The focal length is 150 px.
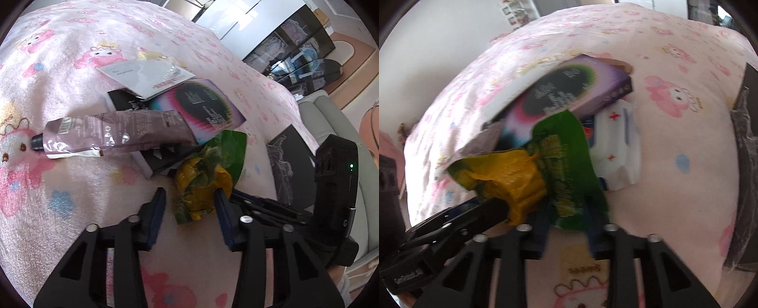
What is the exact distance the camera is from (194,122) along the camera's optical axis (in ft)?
0.530

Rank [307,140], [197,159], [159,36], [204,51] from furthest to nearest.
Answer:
[307,140] > [204,51] > [159,36] > [197,159]

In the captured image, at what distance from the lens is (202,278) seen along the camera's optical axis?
0.297 ft

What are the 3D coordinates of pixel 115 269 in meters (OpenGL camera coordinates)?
(-0.030, -0.047, -0.040)

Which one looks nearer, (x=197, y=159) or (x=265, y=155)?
(x=197, y=159)

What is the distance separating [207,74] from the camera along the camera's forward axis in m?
0.352

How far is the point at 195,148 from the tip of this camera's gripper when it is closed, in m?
0.042

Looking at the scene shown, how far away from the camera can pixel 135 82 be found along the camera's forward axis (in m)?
0.144

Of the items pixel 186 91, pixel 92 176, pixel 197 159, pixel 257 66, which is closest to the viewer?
pixel 92 176

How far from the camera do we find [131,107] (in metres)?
0.133

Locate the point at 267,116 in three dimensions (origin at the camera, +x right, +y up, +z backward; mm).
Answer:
(330, 158, -535)

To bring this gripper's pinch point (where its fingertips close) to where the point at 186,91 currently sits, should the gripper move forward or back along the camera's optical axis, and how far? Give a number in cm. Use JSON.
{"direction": "forward", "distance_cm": 5.6}

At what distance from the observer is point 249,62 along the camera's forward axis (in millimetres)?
1553

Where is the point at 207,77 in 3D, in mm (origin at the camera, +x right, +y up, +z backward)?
(50, 202, -343)

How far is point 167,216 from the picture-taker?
0.365 feet

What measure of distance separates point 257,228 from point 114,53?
0.866 feet

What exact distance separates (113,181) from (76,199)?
33mm

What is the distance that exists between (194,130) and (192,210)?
3.21 inches

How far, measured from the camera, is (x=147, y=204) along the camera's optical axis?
0.093m

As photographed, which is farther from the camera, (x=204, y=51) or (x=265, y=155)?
(x=204, y=51)

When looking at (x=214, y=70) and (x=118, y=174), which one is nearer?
(x=118, y=174)

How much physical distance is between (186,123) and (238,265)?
0.522ft

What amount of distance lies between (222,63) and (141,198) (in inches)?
24.20

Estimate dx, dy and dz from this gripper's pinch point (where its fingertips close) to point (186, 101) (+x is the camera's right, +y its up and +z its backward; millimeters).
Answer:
(-3, 102, -45)

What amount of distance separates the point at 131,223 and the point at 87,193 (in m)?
0.042

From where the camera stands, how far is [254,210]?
4.15 inches

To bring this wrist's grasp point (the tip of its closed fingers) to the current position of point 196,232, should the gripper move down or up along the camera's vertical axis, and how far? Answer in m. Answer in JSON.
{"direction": "down", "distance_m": 0.036}
